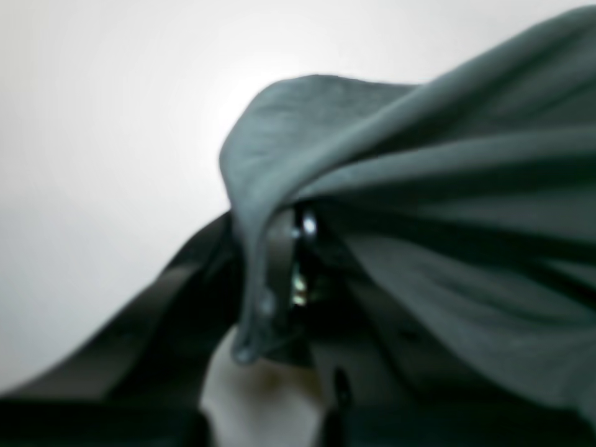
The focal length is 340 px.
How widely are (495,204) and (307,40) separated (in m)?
0.154

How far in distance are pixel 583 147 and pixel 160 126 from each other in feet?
0.785

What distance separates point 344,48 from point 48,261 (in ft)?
0.787

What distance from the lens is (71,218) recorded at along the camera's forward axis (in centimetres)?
20.8

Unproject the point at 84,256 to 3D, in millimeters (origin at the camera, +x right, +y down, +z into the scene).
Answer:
(-138, 21, 205)

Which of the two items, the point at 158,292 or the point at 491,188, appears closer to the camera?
the point at 158,292

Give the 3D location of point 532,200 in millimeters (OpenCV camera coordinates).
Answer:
(120, -12, 184)

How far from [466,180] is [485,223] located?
25 millimetres

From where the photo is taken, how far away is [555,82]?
187mm

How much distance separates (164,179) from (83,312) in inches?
3.91

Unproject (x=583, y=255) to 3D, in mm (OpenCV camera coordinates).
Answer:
(147, 17, 188)

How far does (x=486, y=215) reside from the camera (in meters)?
0.181

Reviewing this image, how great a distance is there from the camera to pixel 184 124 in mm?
218

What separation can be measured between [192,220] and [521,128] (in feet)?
0.624

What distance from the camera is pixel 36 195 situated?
0.208 meters

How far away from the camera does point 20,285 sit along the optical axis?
20.1cm

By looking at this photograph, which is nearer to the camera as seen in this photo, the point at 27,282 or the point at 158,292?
the point at 158,292

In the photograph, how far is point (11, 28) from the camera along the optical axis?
0.223 m

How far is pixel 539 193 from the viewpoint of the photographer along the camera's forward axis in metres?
0.185

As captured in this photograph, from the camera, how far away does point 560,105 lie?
189 millimetres
